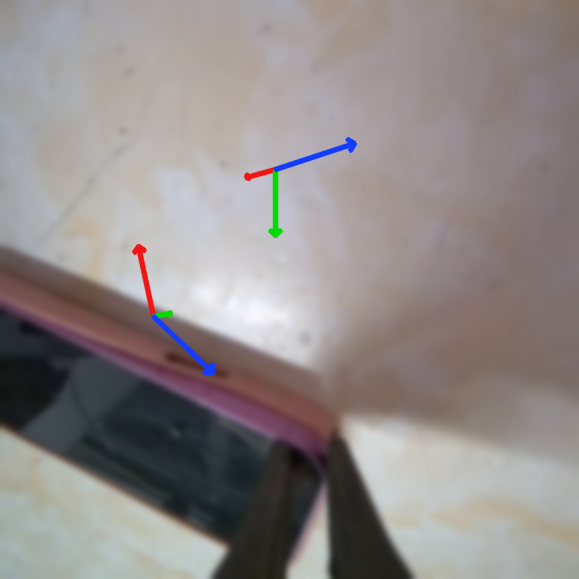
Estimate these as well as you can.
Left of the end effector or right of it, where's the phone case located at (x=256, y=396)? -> Left.
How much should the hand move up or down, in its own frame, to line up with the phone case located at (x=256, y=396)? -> 1.2 cm up.
